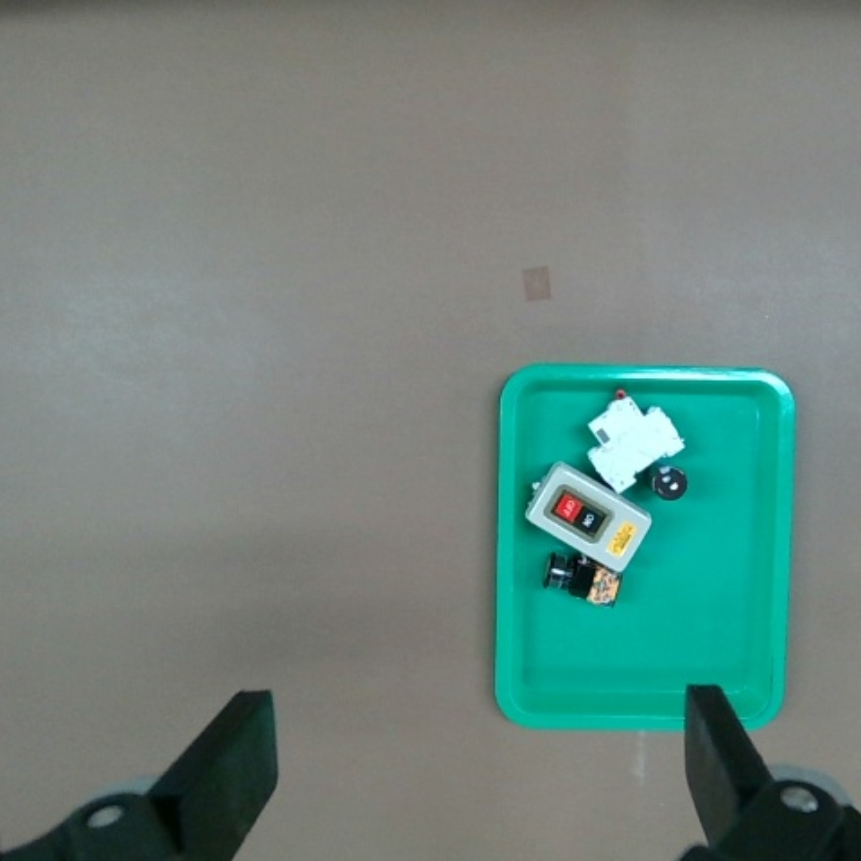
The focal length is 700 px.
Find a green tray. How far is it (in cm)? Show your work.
Pixel: (698, 617)
Edge pixels: (640, 729), (648, 369)
Apparent size = √((648 - 640)² + (729 - 369)²) = 360 px
Actual size ≈ 32.9 cm
Distance from the camera = focal length · actual size / apparent size = 700 · 32.9 / 360 = 64.0 cm
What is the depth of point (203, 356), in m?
0.641
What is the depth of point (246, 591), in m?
0.653
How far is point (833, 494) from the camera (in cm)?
65.1
